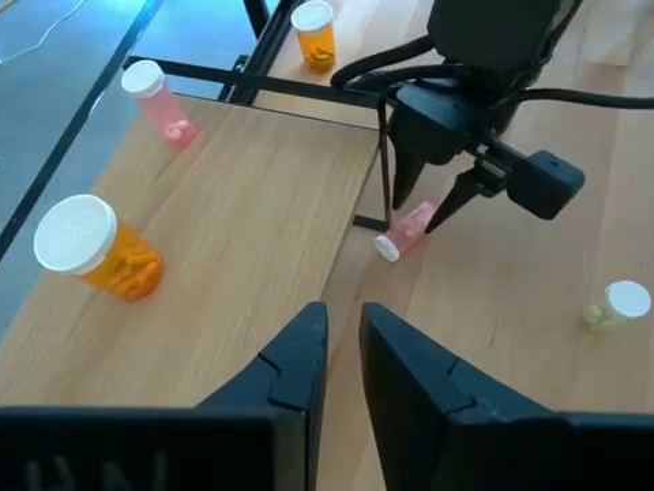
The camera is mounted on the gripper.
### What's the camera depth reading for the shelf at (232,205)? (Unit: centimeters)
30.6 centimetres.

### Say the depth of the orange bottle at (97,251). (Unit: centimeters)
22.7 centimetres.

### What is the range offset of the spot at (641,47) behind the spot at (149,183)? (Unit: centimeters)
17.1 centimetres.

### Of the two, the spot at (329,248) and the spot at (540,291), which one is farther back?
The spot at (540,291).

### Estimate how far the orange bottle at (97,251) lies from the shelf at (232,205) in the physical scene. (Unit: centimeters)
10.2 centimetres.

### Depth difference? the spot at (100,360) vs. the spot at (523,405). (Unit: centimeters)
21.3 centimetres.

